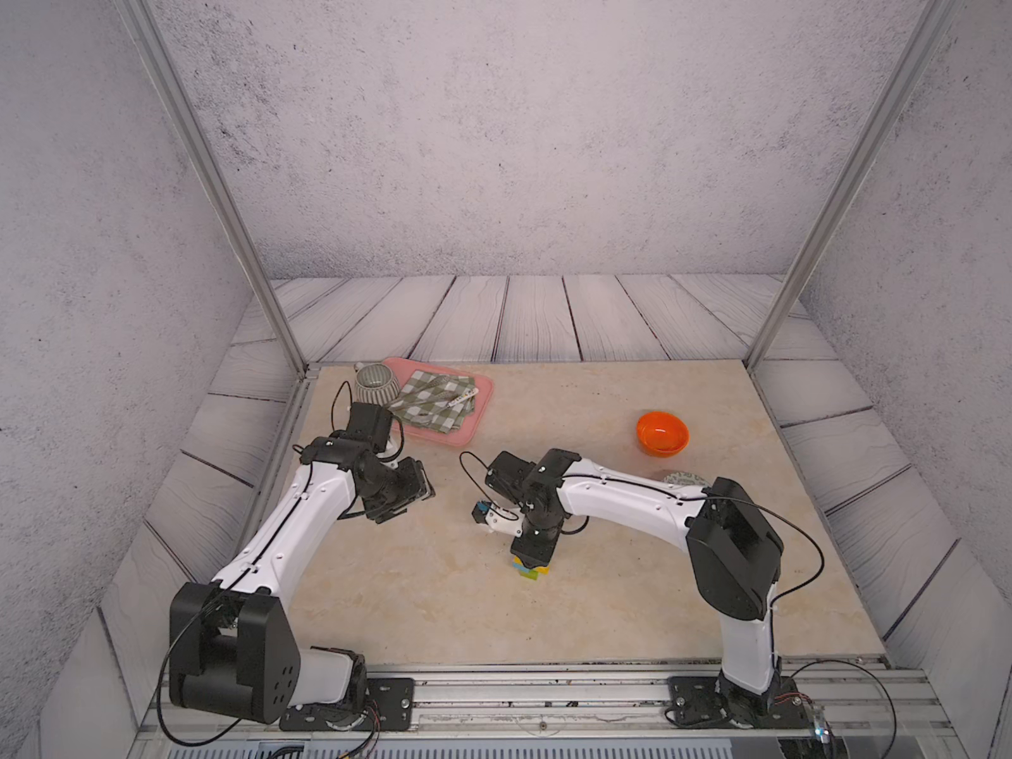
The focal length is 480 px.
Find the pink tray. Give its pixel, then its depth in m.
(403, 369), 1.258 m
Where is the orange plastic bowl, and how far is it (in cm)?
(664, 434), 105.7 cm
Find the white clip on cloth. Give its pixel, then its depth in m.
(468, 392), 1.146 m
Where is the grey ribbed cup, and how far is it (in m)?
(375, 382), 1.180 m
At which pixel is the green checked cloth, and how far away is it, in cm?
(431, 400), 114.9 cm
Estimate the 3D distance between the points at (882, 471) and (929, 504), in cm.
10.6
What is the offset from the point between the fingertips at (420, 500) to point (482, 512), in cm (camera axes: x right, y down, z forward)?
11.2, 1.0, -4.4
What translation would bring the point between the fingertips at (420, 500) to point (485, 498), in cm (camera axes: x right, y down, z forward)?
11.6, -1.4, -4.8
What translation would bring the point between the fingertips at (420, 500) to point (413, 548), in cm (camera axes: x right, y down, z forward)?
-2.7, 11.0, 8.3
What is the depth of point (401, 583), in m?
0.878
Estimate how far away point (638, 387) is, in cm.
119.3
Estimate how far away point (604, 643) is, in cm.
80.6
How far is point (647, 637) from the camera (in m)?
0.819
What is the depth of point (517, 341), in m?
1.220
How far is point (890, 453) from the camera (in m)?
0.838
